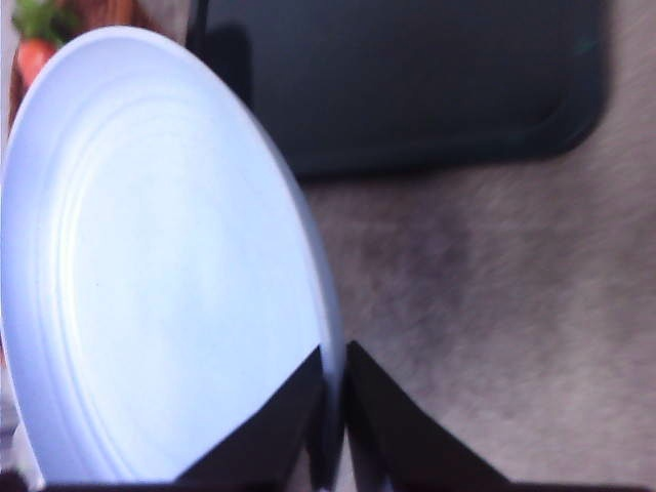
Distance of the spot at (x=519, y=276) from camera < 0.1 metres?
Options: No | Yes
No
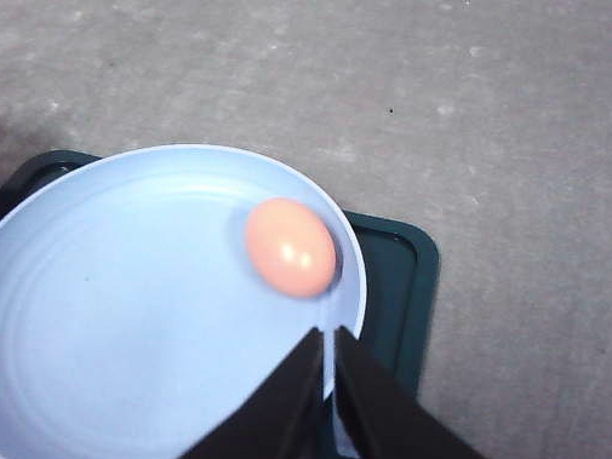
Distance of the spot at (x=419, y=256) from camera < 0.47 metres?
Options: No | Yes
Yes
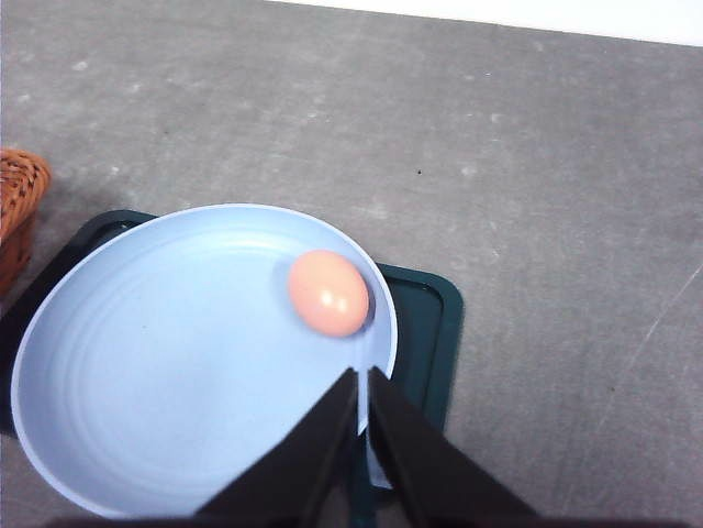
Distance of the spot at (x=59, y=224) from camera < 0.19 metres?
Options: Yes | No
No
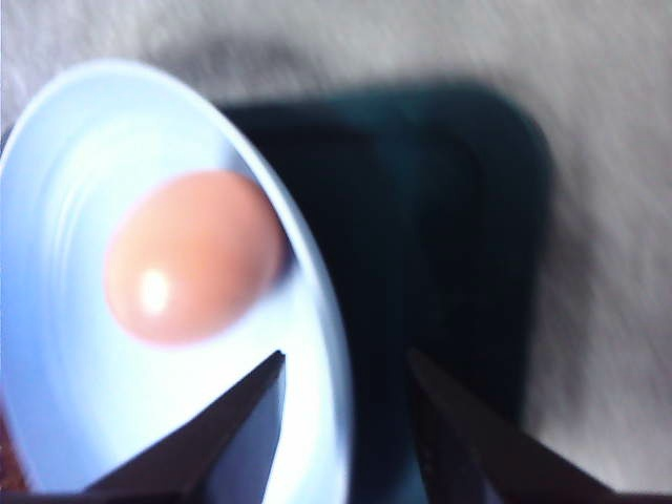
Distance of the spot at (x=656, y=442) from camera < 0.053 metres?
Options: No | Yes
No
